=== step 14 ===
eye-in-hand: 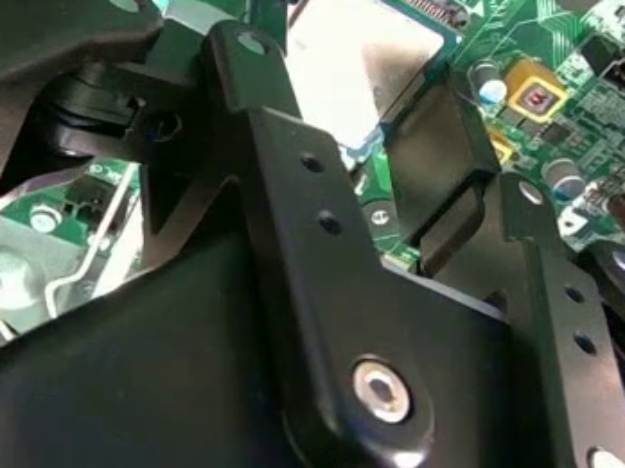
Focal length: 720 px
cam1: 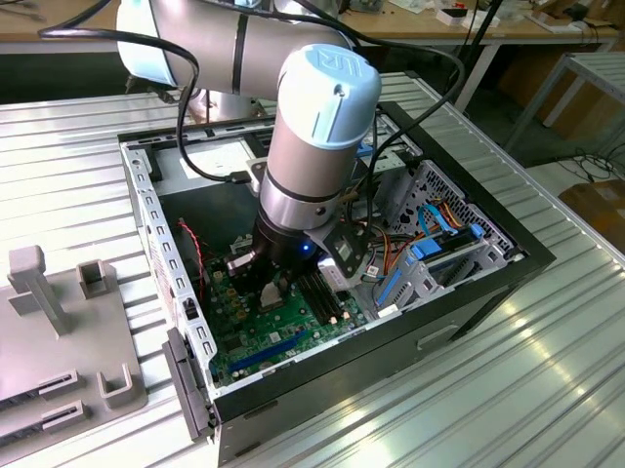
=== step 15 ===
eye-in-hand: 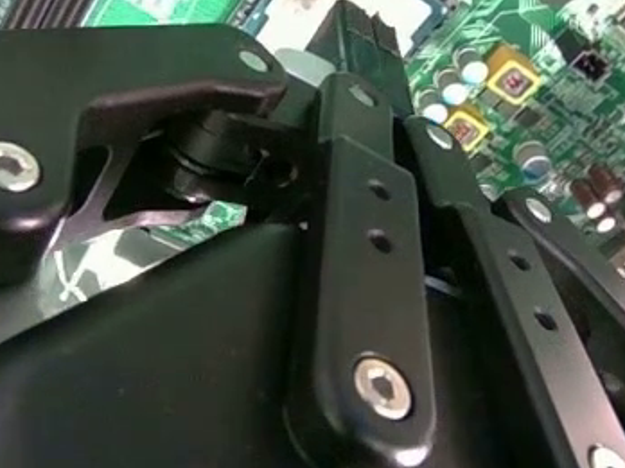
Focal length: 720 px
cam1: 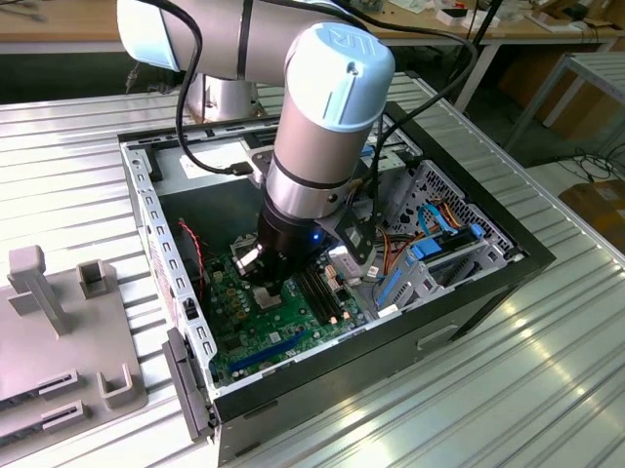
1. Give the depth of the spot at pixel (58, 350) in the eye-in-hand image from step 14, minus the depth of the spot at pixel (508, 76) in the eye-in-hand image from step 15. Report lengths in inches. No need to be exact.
-4 inches
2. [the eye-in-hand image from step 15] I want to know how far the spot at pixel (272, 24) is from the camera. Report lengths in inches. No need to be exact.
around 6 inches
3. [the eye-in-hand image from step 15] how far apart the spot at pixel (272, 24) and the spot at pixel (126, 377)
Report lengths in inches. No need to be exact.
around 5 inches
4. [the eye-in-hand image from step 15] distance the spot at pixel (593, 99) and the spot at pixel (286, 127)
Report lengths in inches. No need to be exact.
around 4 inches
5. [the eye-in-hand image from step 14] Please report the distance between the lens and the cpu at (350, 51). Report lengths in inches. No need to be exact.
around 6 inches
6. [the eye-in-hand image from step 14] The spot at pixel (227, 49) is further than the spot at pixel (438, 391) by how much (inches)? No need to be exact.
around 1 inch
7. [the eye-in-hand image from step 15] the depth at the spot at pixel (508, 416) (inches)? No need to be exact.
around 3 inches
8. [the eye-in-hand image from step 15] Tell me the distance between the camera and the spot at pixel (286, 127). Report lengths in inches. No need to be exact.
around 4 inches
